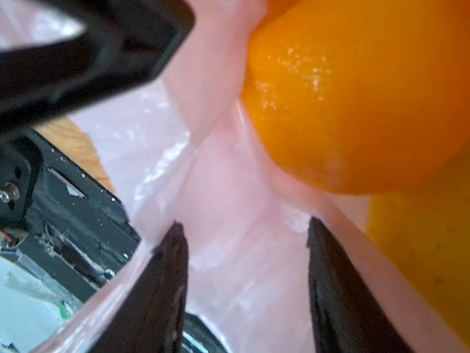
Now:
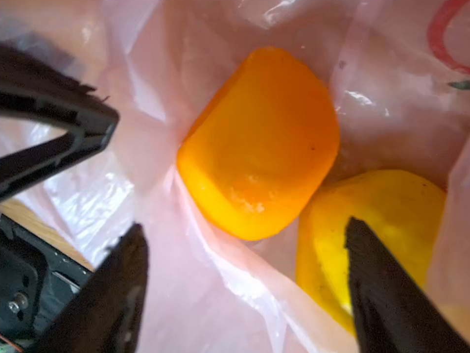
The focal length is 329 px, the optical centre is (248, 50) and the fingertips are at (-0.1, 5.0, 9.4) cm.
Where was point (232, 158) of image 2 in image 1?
[342, 69]
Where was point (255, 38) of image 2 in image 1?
out of view
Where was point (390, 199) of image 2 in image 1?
out of view
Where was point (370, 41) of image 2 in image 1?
out of view
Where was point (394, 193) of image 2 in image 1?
out of view
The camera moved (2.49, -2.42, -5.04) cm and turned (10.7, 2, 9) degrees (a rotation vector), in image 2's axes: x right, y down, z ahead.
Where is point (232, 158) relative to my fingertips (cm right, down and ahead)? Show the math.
In image 1: (342, 69)
Lens distortion: small
Corrected for the turn = (342, 69) rotated by (-10.7, -2, -9) degrees = (339, 117)
Disparity in x = 339 − 232 = 107 px
Pixels from centre = 339 − 248 = 91 px
Depth = (focal length × move right − pixels from centre × move ahead) / disparity = (329 × 2.49 − 91 × (-5.04)) / 107 = (819.21 − (-458.64)) / 107 = 1277.85 / 107 = 11.9 cm
Right of the camera ≈ -0.6 cm
Down from the camera ≈ 3.7 cm
From the fingertips = (right, down, depth) − fingertips = (-0.6, 3.7, 11.9) − (-0.1, 5.0, 9.4) = (-0.5, -1.3, 2.5) cm
Would the fingertips close on that exact spot? no
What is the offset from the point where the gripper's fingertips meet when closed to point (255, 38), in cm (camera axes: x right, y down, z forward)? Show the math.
In image 1: out of view, so can't triangulate
Depth ≈ 17.8 cm
Right of the camera = (x − centre x) × depth / focal length = (255 − 248) × 17.8 / 329 = 0.4 cm
Down from the camera = (y − centre y) × depth / focal length = (38 − 50) × 17.8 / 329 = -0.6 cm
From the fingertips = (right, down, depth) − fingertips = (0.4, -0.6, 17.8) − (-0.1, 5.0, 9.4) = (0.5, -5.6, 8.4) cm
Would the fingertips close on that exact spot? no
